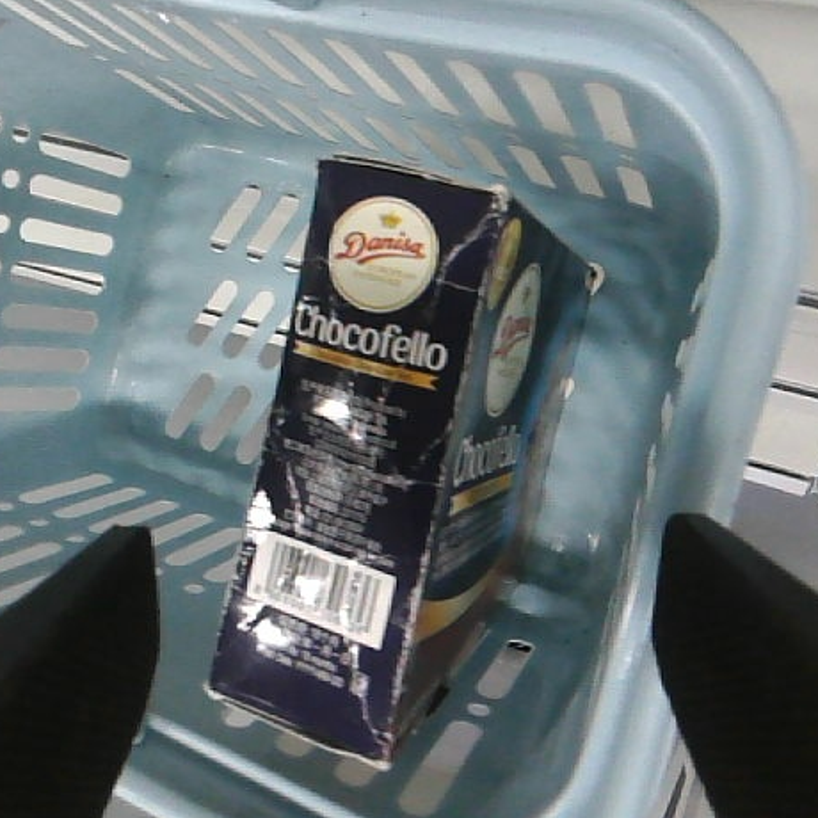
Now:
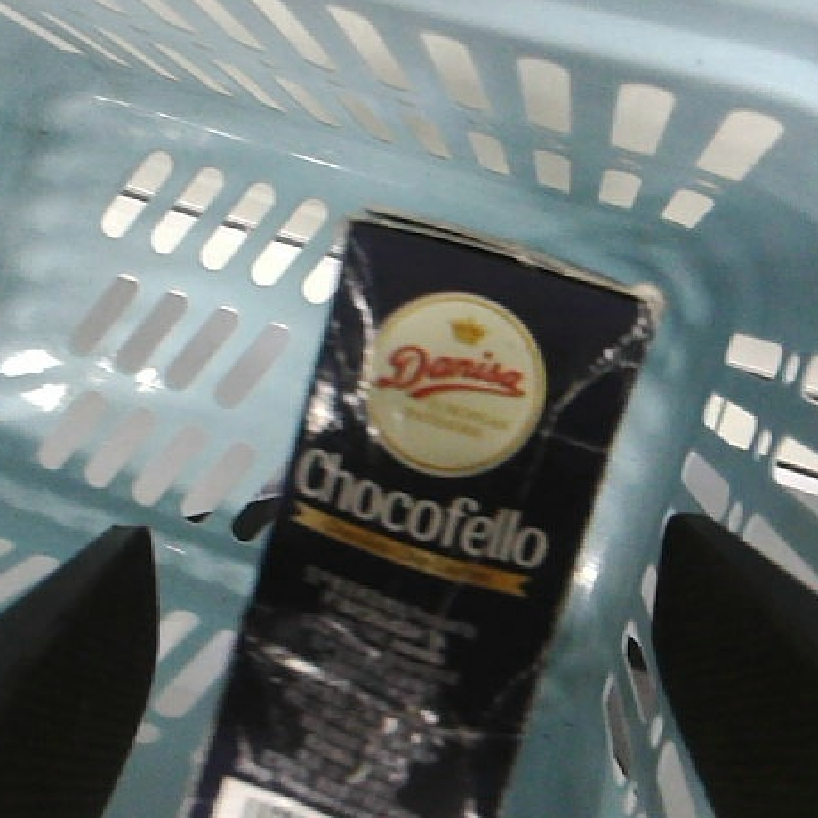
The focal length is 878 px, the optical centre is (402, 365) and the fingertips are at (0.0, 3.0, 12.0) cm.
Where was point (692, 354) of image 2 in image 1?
[670, 315]
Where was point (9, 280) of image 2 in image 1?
[143, 289]
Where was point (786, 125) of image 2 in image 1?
[617, 90]
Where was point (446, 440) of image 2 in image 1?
[379, 289]
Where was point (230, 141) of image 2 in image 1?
[304, 170]
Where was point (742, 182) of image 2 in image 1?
[639, 149]
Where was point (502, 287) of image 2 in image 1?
[410, 192]
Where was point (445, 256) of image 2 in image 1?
[377, 177]
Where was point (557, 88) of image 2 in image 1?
[483, 84]
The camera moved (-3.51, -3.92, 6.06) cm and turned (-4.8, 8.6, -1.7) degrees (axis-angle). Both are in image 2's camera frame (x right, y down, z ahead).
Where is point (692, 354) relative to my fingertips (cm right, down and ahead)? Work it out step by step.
Same point in image 1: (670, 315)
Lens distortion: small
With the camera's turn undone = (670, 315) rotated by (4.8, -8.6, 1.7) degrees = (535, 249)
Disparity in x = 535 − 692 = -157 px
Pixels from centre = 535 − 402 = 133 px
Depth = (focal length × move right − pixels from centre × move ahead) / disparity = (878 × (-3.51) − 133 × 6.06) / (-157) = (-3081.78 − 805.98) / (-157) = -3887.76 / (-157) = 24.8 cm
Right of the camera = (x − centre x) × depth / focal length = (692 − 402) × 24.8 / 878 = 8.2 cm
Down from the camera = (y − centre y) × depth / focal length = (354 − 365) × 24.8 / 878 = -0.3 cm
Offset = (right, down, depth) − fingertips = (8.2, -0.3, 24.8) − (0.0, 3.0, 12.0) = (8.2, -3.3, 12.8) cm
Between the fingers? no
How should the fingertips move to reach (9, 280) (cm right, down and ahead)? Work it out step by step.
Same point in image 1: (143, 289)
Lens distortion: small
With the camera's turn undone = (143, 289) rotated by (4.8, -8.6, 1.7) degrees = (-8, 197)
Disparity in y = 197 − 280 = -83 px
Pixels from centre = 197 − 365 = -168 px
Depth = (focal length × move down − pixels from centre × move ahead) / disparity = (878 × (-3.92) − (-168) × 6.06) / (-83) = (-3441.76 − (-1018.08)) / (-83) = -2423.68 / (-83) = 29.2 cm
Right of the camera = (x − centre x) × depth / focal length = (9 − 402) × 29.2 / 878 = -13.1 cm
Down from the camera = (y − centre y) × depth / focal length = (280 − 365) × 29.2 / 878 = -2.8 cm
Offset = (right, down, depth) − fingertips = (-13.1, -2.8, 29.2) − (0.0, 3.0, 12.0) = (-13.1, -5.8, 17.2) cm
Between the fingers? no
